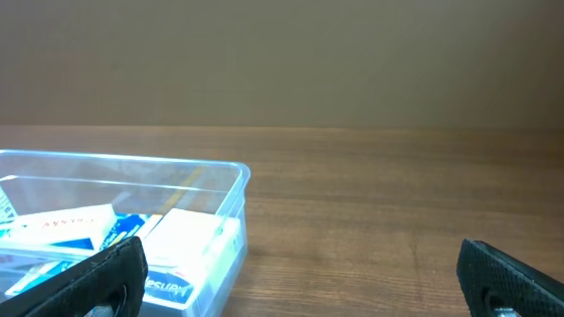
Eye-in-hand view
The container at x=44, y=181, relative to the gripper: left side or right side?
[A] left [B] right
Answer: A
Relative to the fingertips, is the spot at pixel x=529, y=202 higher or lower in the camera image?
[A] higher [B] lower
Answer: A
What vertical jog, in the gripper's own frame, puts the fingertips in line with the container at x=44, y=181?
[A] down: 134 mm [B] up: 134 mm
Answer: A
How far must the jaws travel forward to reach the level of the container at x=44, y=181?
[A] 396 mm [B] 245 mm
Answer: B
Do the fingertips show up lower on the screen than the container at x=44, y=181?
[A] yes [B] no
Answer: A
